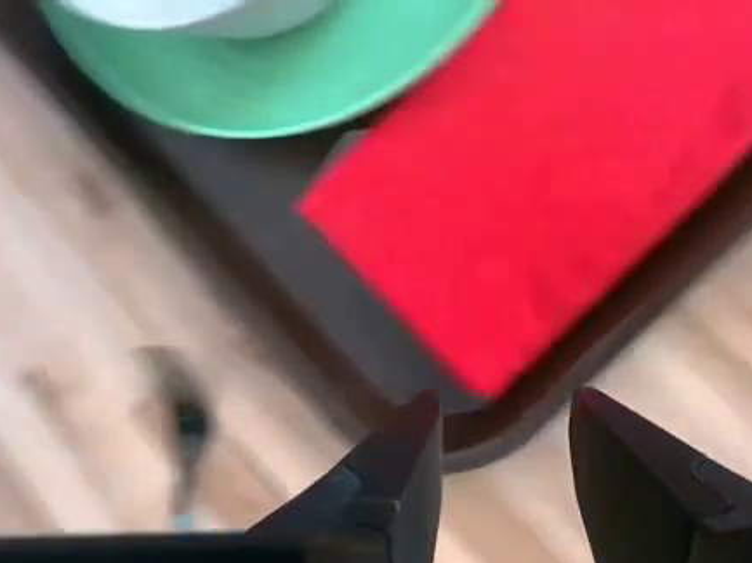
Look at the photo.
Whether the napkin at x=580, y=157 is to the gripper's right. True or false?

true

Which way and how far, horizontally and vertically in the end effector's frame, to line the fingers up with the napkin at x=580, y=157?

0.044 m right and 0.035 m up

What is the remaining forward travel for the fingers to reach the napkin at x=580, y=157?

0.147 m

